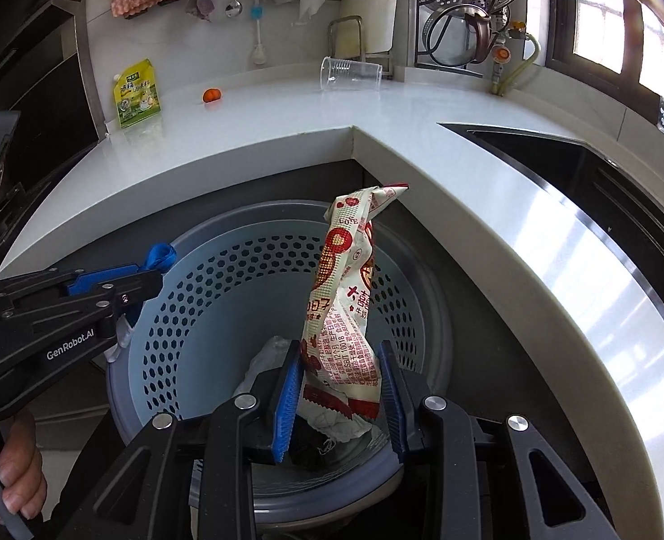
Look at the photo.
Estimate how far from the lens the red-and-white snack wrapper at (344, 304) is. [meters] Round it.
About 0.11 m.
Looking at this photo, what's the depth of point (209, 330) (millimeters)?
About 304 mm.
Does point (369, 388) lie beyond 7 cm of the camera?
Yes.
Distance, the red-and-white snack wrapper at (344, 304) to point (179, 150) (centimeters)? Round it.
About 26 cm.
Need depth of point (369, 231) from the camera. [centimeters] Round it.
About 12 cm.
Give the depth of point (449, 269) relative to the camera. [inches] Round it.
About 7 in.
